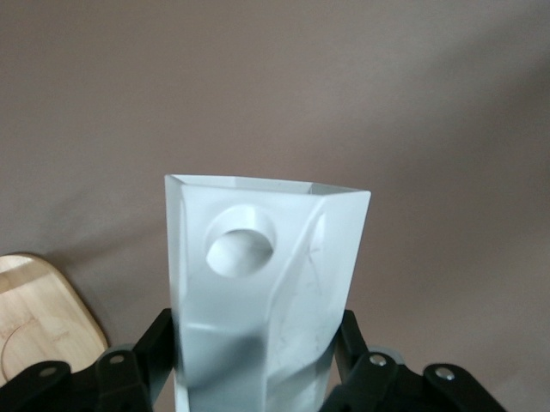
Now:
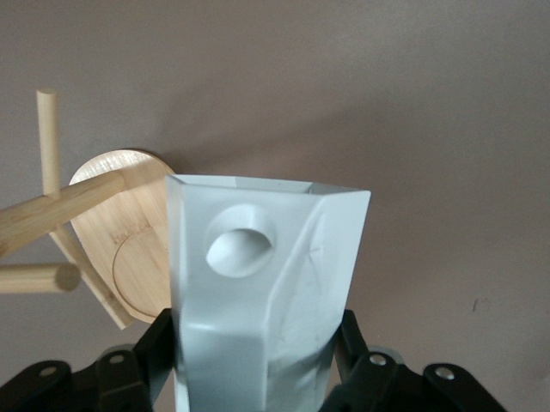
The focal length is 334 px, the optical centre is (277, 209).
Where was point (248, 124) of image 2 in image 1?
[118, 223]
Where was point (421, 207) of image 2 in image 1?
hidden
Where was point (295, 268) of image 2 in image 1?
moved
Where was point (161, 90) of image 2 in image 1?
[40, 203]
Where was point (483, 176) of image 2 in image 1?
hidden
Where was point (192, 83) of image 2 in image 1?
[66, 195]
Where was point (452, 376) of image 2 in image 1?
on the gripper
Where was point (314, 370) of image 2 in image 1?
moved
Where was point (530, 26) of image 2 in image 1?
[347, 124]
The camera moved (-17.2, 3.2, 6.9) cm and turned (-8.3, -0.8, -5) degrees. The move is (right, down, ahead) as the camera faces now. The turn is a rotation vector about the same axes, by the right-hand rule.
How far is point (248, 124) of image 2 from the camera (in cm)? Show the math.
Match in image 1: (118, 223)
Lens distortion: small
Without the rotation = (118, 223) rotated by (8.3, 0.8, 5) degrees = (124, 161)
Disparity in x = 124 - 248 = -124 px
Pixels from centre = 124 - 277 = -153 px
Depth = (focal length · move right - pixels from centre · move ahead) / disparity = (334 · (-17.2) - (-153) · 6.9) / (-124) = (-5744.8 - (-1055.7)) / (-124) = -4689.1 / (-124) = 37.8 cm
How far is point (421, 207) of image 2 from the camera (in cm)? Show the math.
Match in image 1: hidden, so can't triangulate
Depth by eye ≈ 42.0 cm
